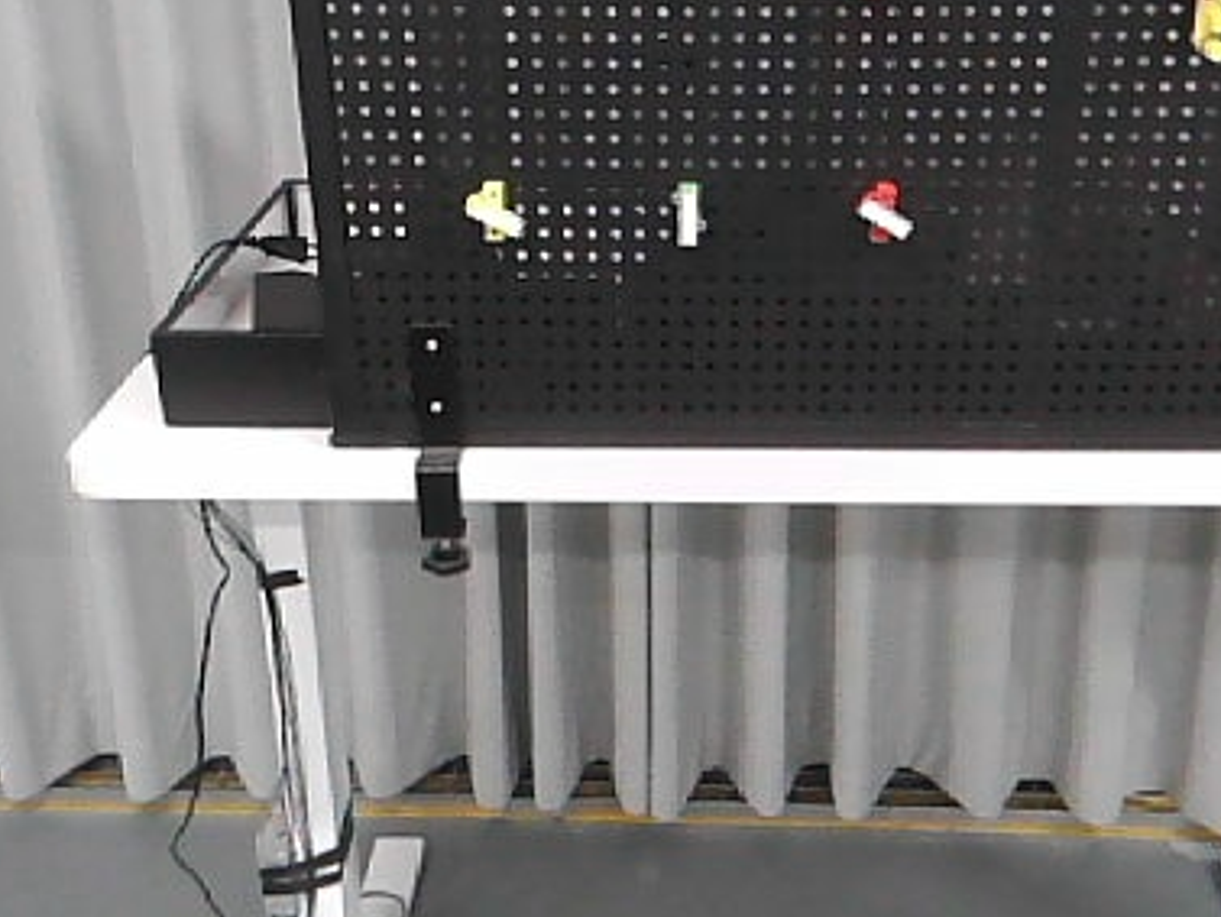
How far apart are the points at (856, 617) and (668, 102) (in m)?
1.017
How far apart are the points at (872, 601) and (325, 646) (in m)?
0.707
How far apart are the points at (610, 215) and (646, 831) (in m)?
1.204
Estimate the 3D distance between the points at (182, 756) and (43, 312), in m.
0.596
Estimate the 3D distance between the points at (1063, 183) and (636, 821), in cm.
124.6
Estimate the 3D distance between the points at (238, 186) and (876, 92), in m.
1.015
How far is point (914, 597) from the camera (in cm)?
198.3
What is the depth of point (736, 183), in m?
1.024
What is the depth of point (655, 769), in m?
2.007
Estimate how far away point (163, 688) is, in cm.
202.7
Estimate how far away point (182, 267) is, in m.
1.827
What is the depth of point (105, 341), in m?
1.860
